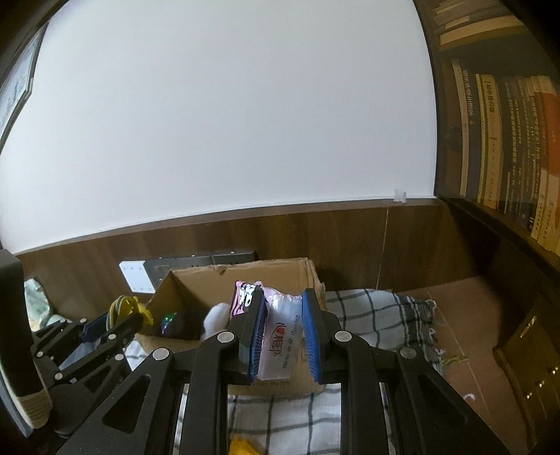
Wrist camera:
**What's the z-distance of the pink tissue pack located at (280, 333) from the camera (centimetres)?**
11.5 cm

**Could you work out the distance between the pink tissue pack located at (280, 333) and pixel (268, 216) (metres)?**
0.262 m

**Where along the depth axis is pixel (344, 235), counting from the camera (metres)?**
0.373 m

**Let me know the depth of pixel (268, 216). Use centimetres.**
35.9 cm

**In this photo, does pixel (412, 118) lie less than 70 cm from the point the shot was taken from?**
yes

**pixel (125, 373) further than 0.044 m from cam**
yes

